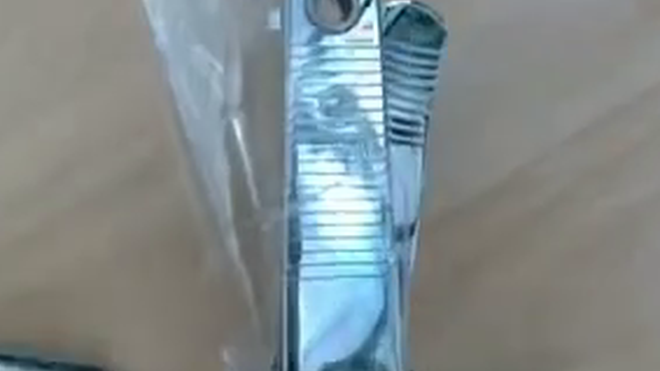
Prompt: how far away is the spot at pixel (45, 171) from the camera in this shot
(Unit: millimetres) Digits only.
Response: 119

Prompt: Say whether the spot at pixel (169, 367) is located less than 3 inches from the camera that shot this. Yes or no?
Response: no

